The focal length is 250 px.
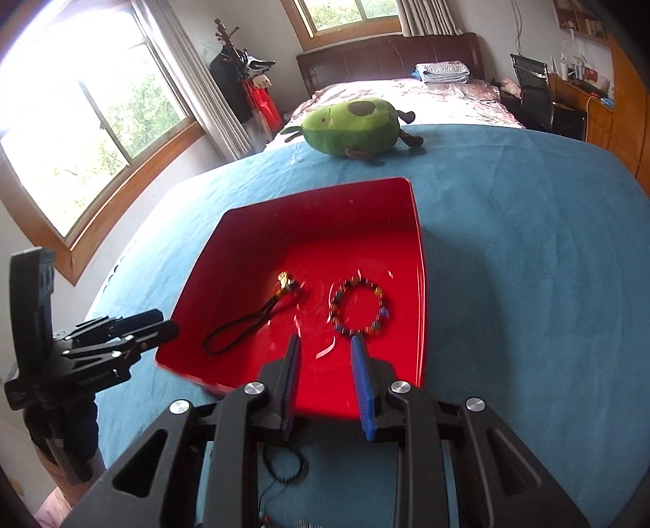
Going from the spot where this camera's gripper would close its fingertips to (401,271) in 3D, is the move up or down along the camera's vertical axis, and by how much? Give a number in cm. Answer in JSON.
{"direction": "up", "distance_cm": 4.3}

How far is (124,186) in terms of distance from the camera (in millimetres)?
1076

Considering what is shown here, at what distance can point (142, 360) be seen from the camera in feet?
0.979

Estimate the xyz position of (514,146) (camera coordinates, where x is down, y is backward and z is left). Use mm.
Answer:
(-244, -315, -352)

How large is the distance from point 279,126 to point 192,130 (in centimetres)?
81.9

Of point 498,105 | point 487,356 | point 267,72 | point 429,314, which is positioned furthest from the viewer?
point 267,72

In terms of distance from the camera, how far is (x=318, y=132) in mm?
393

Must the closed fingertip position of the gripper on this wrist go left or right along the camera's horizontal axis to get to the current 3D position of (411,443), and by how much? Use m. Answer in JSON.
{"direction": "right", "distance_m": 0.022}

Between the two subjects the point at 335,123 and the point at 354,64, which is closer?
the point at 335,123

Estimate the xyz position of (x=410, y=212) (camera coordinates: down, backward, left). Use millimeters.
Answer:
(-73, -265, -97)

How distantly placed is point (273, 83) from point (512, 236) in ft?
9.159

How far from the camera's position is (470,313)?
0.658ft

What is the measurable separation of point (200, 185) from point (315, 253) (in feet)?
1.850

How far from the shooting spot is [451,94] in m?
1.332

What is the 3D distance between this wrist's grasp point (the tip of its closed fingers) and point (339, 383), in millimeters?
96

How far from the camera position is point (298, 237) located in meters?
0.335

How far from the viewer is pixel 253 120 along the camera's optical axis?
1905mm

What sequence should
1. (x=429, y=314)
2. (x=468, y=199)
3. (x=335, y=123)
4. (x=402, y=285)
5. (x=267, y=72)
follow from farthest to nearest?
(x=267, y=72) → (x=335, y=123) → (x=468, y=199) → (x=402, y=285) → (x=429, y=314)

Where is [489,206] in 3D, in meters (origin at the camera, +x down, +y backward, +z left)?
(-0.090, -0.259, -0.211)

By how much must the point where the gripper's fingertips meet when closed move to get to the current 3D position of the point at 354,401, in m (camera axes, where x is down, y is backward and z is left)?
(0.068, -0.062, -0.024)

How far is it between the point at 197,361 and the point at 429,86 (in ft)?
7.179

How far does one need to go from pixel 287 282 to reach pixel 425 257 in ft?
0.516

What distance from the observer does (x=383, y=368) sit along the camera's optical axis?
0.301ft

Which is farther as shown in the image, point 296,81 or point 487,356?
point 296,81

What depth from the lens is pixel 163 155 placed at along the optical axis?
129.4cm

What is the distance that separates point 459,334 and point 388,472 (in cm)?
13.2

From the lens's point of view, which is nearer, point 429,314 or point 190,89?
point 429,314
